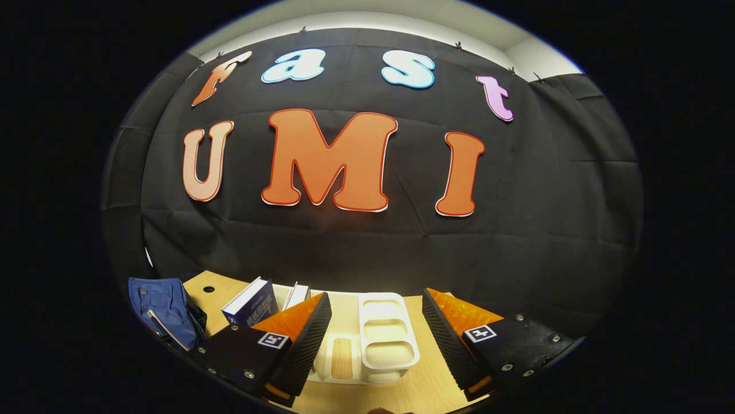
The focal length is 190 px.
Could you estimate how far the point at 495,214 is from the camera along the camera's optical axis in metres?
0.541

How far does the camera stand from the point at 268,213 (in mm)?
468

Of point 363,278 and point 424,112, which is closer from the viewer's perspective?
point 424,112

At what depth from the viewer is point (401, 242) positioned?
1.731ft

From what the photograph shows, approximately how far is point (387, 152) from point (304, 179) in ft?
0.752

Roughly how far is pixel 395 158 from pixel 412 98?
0.781 ft

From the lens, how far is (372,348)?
0.234 m

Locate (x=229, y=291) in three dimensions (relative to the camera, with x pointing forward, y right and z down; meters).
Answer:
(0.485, -0.528, 0.344)

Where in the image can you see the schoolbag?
[160,302]

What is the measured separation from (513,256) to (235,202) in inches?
42.33

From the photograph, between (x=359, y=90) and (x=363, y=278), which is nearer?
(x=359, y=90)

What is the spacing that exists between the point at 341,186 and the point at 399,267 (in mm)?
333

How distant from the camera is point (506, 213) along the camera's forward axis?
1.795ft

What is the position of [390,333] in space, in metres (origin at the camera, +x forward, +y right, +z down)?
(0.270, 0.040, 0.259)

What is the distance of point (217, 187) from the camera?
0.420 metres

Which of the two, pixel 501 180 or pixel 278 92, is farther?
pixel 501 180

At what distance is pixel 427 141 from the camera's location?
18.35 inches

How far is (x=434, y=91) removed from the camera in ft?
1.465

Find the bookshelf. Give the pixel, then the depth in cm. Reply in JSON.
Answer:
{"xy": [381, 338], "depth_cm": 25.6}

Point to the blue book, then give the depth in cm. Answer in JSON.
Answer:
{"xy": [252, 302], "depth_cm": 23.5}
